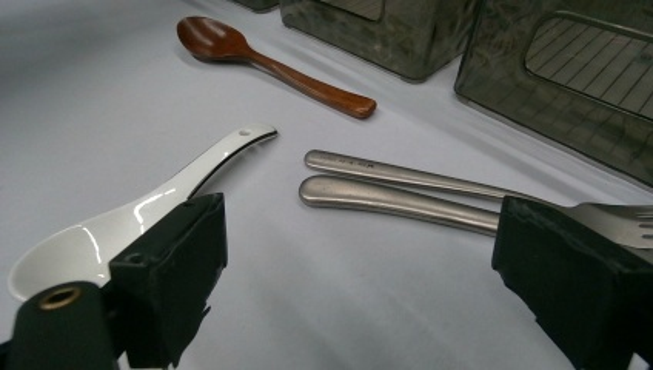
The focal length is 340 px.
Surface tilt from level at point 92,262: 15°
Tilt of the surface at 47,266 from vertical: 51°
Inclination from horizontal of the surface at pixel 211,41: 19°
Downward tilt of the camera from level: 50°
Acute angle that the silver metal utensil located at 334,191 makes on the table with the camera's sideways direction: 13°
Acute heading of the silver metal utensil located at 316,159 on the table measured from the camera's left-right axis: 18°
